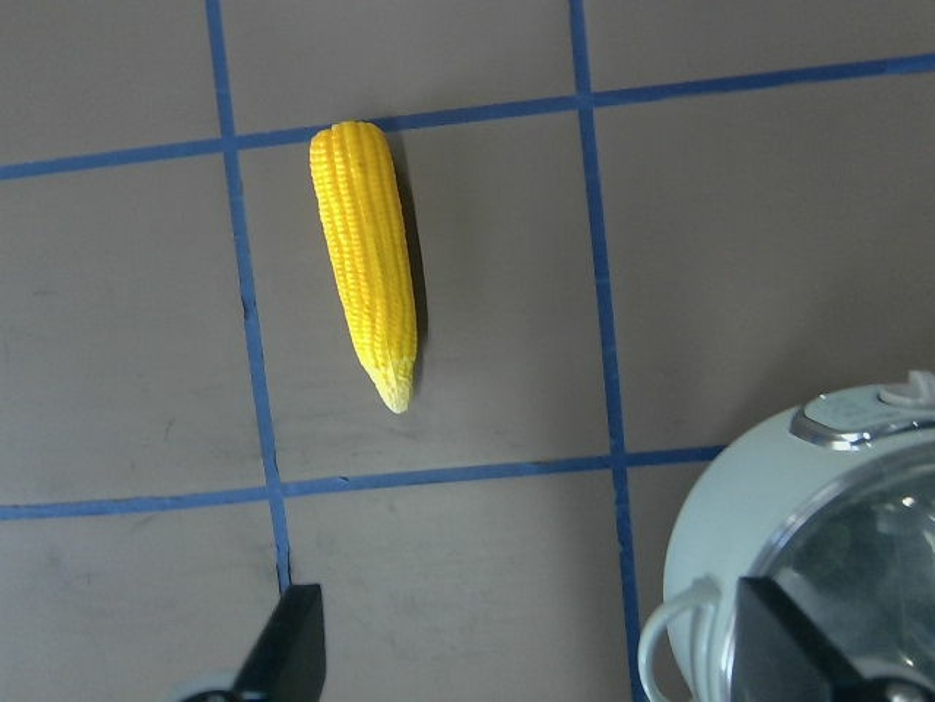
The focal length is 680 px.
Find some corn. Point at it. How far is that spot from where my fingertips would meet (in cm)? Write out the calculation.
Where the fingertips would meet: at (523, 596), depth ≈ 16.0 cm
Corn: at (348, 154), depth ≈ 41.0 cm
Ahead = object depth − fingertip depth = 41.0 − 16.0 = 25.0 cm
Right of the fingertips ≈ -8.8 cm
Down from the fingertips ≈ -17.7 cm
Straight-line distance = √(ahead² + right² + down²) = √(25.0² + (-8.8)² + (-17.7)²) = 31.9 cm
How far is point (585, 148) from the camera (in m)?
0.45
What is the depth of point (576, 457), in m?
0.46
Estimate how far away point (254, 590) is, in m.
0.48
